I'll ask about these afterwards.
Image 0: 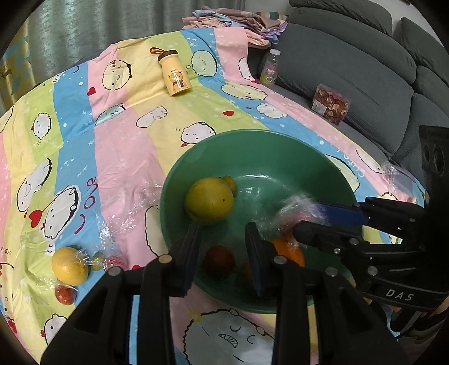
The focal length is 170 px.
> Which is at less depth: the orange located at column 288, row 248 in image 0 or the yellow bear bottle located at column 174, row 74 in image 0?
The orange
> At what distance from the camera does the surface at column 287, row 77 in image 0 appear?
55.4 centimetres
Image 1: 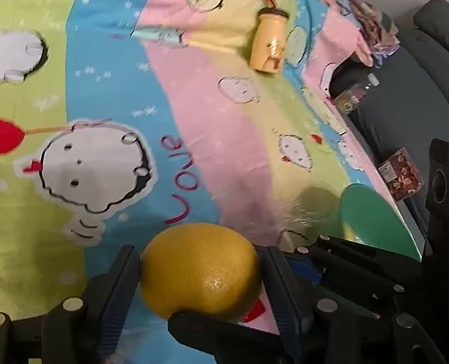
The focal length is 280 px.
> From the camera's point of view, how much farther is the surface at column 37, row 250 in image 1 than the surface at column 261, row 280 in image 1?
2.8 centimetres
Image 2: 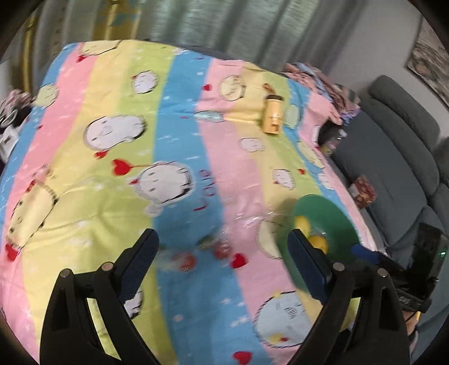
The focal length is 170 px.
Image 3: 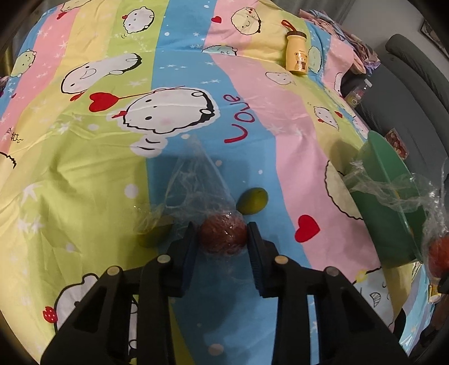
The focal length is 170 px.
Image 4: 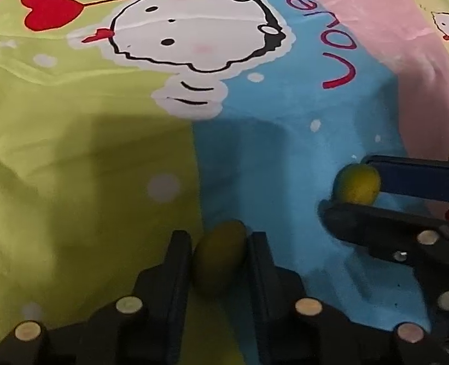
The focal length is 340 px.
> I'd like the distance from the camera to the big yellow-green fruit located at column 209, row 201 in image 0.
17.7 centimetres
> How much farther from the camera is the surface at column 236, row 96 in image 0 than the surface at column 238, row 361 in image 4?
35.7 centimetres
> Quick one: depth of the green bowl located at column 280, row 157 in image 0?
22.9 centimetres
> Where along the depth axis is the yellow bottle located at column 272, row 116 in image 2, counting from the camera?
53.8 centimetres
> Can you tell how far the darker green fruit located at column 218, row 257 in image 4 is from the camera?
11.5 centimetres
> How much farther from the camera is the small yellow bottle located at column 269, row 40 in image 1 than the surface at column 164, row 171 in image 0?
23.3 centimetres
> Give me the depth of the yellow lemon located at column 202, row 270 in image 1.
10.5 centimetres
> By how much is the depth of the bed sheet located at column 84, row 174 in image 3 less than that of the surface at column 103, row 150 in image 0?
17.8 centimetres
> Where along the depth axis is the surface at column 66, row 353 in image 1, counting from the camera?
5.0 centimetres
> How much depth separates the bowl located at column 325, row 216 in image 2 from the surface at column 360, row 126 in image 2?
31.7 centimetres
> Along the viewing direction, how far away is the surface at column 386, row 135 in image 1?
71.7 centimetres
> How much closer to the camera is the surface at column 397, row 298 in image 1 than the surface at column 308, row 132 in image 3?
7.5 centimetres
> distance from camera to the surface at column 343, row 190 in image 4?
14.2 centimetres
